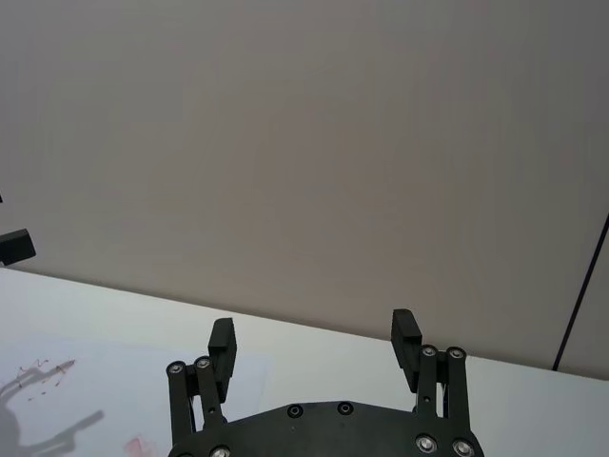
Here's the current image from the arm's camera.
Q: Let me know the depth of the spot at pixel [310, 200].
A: 40 centimetres
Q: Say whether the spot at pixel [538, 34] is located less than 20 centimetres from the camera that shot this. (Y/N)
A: N
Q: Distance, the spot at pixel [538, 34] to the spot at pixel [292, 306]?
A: 36 centimetres
